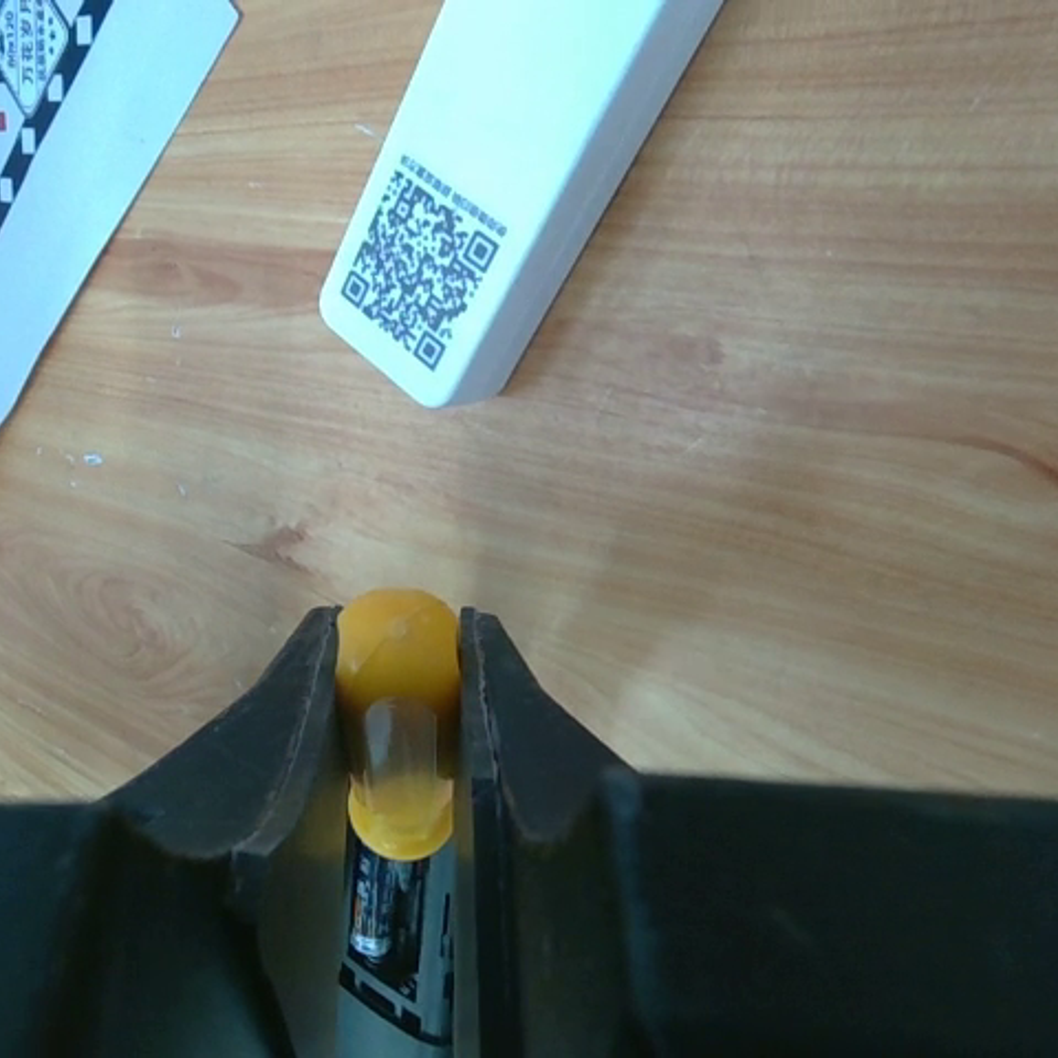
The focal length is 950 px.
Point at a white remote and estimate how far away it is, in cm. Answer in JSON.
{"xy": [545, 78], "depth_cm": 14.2}
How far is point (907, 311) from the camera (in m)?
0.138
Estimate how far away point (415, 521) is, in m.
0.202
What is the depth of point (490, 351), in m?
0.165
